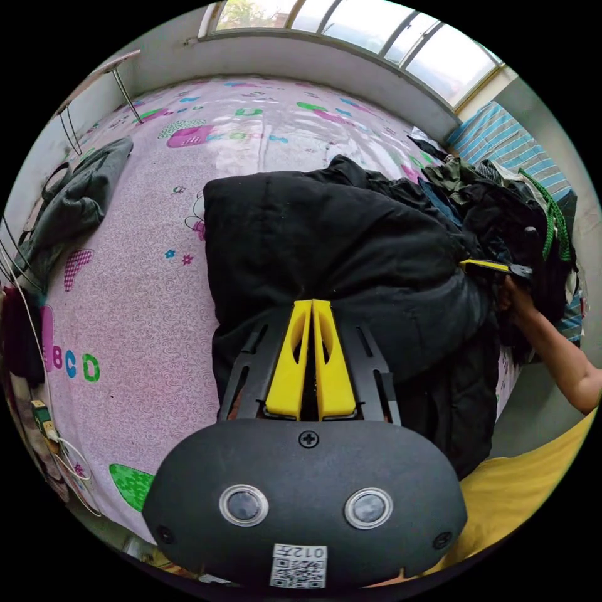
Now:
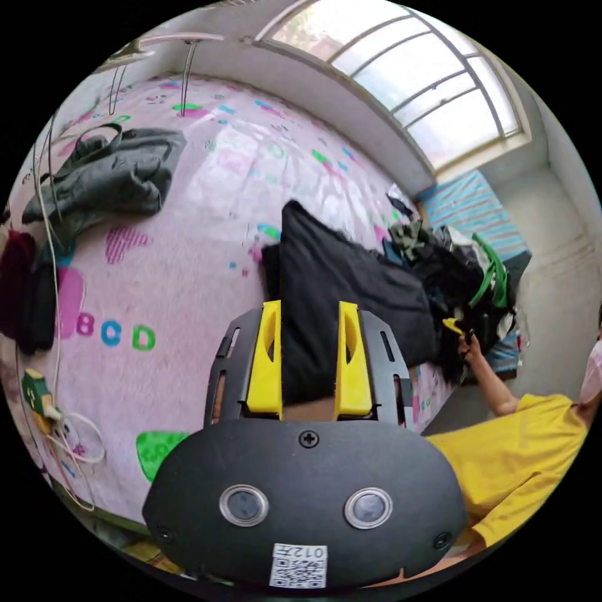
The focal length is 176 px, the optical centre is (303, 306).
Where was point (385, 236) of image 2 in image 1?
[421, 177]
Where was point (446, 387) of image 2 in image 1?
[514, 370]
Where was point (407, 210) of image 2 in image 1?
[439, 153]
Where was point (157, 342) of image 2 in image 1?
[101, 371]
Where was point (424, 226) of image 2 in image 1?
[464, 164]
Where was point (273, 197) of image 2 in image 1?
[238, 153]
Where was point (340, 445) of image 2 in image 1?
on the gripper
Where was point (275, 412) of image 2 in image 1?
on the gripper
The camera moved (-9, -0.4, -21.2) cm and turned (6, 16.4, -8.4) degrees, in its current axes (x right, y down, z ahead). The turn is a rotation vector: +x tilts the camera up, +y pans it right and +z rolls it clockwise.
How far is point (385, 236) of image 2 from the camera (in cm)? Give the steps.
Same point in image 1: (421, 177)
Lens distortion: too large to triangulate
Estimated depth: about 92.5 cm
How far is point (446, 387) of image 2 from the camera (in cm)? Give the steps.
Same point in image 1: (514, 370)
Lens distortion: too large to triangulate
Estimated depth: about 102.7 cm
